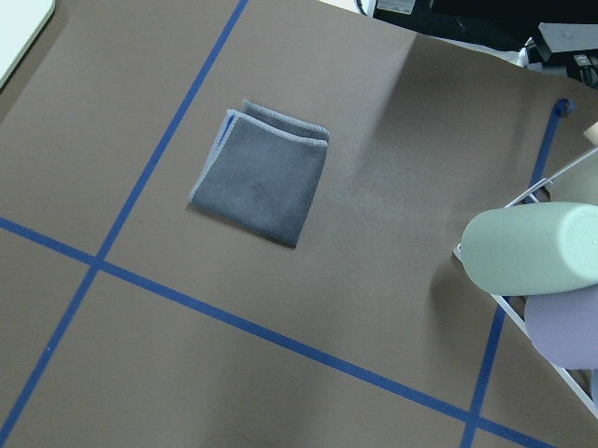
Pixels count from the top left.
Estimate the extra distance from the camera to the surface at (476, 65) compared with the surface at (509, 269). Give it in centimeters. roughly 18.4 centimeters
Depth estimate for the surface at (90, 106), please. Give it in centimeters. roughly 50.0 centimeters
Would you say the surface at (557, 348) sits under 60 centimeters away from the camera? (Y/N) Y
Estimate how far from the lens the surface at (279, 147) is. Give it in centimeters. roughly 47.3 centimeters
